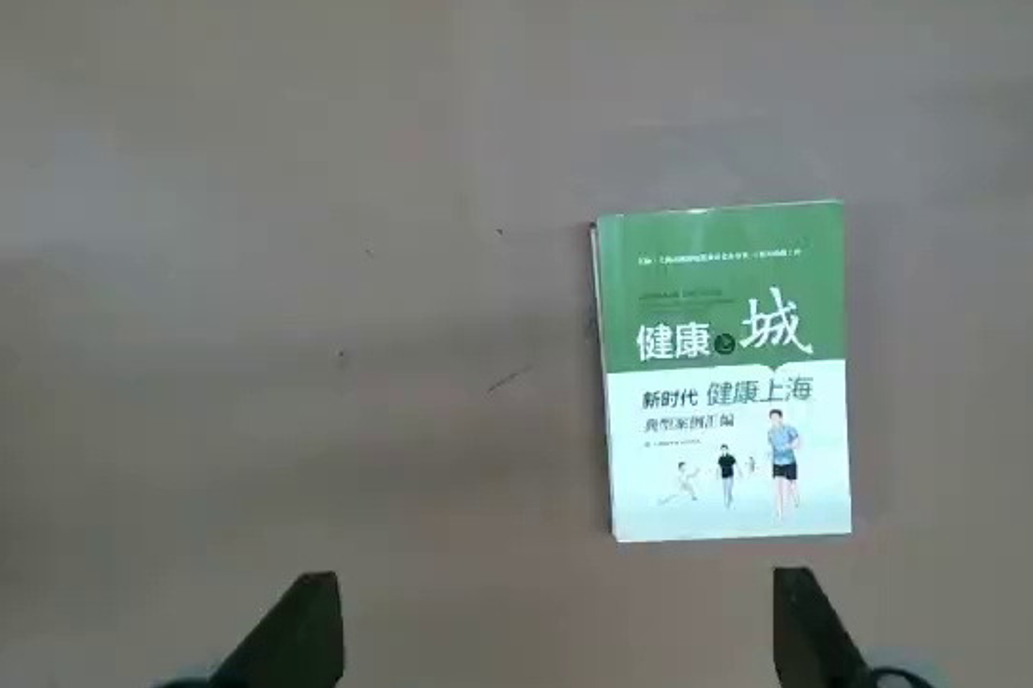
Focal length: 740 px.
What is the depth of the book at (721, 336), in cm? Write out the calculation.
Actual size: about 23.8 cm
Endpoints: (716, 209), (729, 537)
Size in pixels = sqrt((729 - 716)^2 + (537 - 209)^2) = 328 px
Depth = focal length * actual size / size in pixels = 740 * 23.8 / 328 = 53.7 cm
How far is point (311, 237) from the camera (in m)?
0.56
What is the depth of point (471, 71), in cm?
55.1
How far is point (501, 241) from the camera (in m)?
0.56
